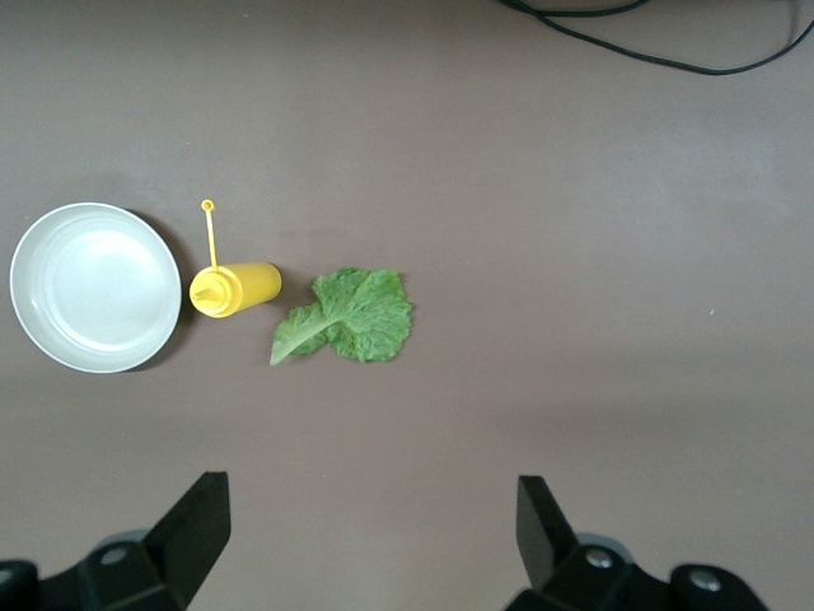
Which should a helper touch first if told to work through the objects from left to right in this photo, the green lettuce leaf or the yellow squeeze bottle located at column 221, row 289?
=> the yellow squeeze bottle
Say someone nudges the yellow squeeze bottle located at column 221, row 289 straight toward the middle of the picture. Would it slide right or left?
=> right
